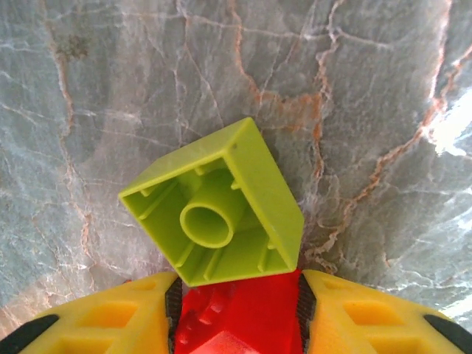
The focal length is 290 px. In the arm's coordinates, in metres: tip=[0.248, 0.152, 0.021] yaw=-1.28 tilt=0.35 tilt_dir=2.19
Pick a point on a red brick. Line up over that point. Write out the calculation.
Red brick: at (236, 321)
Going straight down, the gripper lands at: (240, 283)
Gap right in the image ≈ 0.003 m
Gap up in the image ≈ 0.001 m
Image right, in the arm's axes = (cos(yaw), sin(yaw)) = (cos(-1.28), sin(-1.28)) = (0.287, -0.958)
Image up, in the arm's axes = (-sin(yaw), cos(yaw)) = (0.958, 0.287)
Move = gap right · image right + gap up · image up = 0.003 · (0.287, -0.958) + 0.001 · (0.958, 0.287) = (0.002, -0.003) m
Goal = tip + move = (0.248, 0.152) + (0.002, -0.003) = (0.250, 0.149) m
Length of the move = √(0.002² + (-0.003)²) = 0.004 m
Lined up before moving (within 0.02 m)? 0.004 < 0.02, so yes
